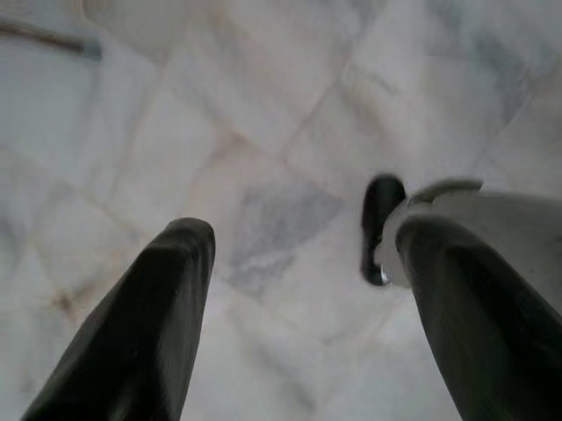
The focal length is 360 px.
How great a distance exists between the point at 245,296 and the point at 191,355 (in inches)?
24.41

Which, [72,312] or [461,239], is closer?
[461,239]

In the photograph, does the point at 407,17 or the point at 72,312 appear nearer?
the point at 407,17

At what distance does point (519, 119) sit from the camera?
60.4 centimetres

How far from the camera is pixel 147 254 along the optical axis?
0.07 metres

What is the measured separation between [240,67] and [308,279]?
40.8 centimetres

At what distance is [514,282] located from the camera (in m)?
0.07

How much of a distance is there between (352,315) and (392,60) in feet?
1.52

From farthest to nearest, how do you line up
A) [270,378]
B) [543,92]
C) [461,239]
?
1. [270,378]
2. [543,92]
3. [461,239]

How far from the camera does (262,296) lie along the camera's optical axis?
0.68 meters

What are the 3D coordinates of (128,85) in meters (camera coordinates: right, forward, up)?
(-0.297, 0.667, 0.235)

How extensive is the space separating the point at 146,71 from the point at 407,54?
0.47 meters

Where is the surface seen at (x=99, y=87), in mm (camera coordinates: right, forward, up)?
(-359, 680, 236)

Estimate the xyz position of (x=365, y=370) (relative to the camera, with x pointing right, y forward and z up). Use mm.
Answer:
(151, 673, -305)

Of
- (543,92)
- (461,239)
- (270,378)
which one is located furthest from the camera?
(270,378)

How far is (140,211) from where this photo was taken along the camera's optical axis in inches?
27.18

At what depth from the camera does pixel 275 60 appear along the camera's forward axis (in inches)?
24.88

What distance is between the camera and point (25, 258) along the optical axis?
727mm

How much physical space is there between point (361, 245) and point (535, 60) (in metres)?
0.42

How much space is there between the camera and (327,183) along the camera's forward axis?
647 mm

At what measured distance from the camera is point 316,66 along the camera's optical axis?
626 millimetres

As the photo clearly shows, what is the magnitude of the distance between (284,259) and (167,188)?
0.26 m

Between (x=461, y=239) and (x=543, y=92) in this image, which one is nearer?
(x=461, y=239)
